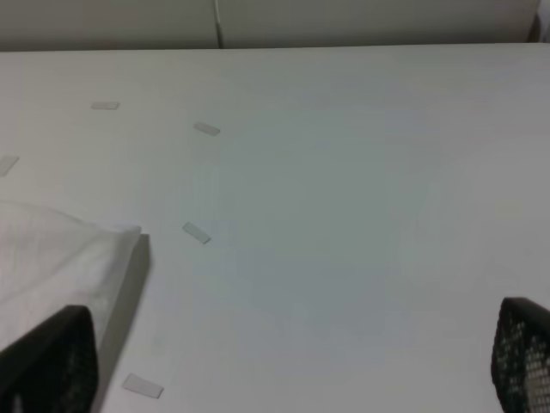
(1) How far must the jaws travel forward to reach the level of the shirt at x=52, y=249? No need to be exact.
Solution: 27 cm
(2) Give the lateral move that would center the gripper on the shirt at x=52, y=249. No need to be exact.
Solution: 18 cm to the left
